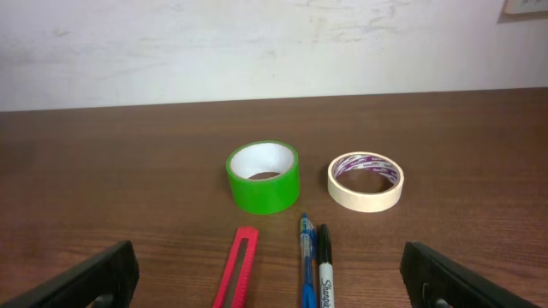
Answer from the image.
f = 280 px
> In the real world, how wide is the green-edged tape roll seen at 265,196?
Options: 55 mm | 36 mm | 82 mm
82 mm
> The white tape roll seen at 360,201 less wide than 120 mm?
Options: Yes | No
Yes
> How far off is the green-edged tape roll seen at 265,196 from the white tape roll seen at 360,201?
Options: 185 mm | 109 mm
109 mm
> Looking at this photo, what's the depth of the white tape roll seen at 360,201?
Options: 568 mm | 319 mm
319 mm
